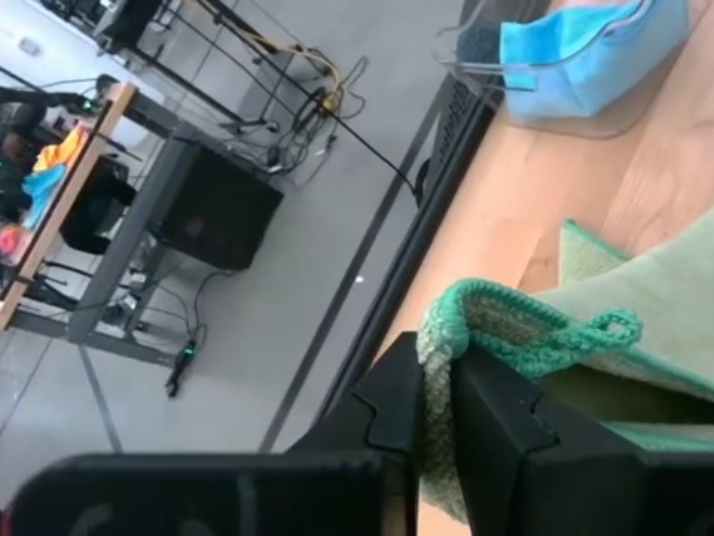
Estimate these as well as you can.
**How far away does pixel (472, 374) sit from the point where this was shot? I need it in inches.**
~3.2 inches

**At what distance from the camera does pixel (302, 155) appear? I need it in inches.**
~103.4 inches

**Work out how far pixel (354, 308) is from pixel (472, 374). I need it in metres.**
~1.769 metres

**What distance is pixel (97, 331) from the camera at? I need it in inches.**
~99.8 inches

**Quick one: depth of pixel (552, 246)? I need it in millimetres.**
~382 millimetres

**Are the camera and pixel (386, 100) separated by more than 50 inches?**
yep

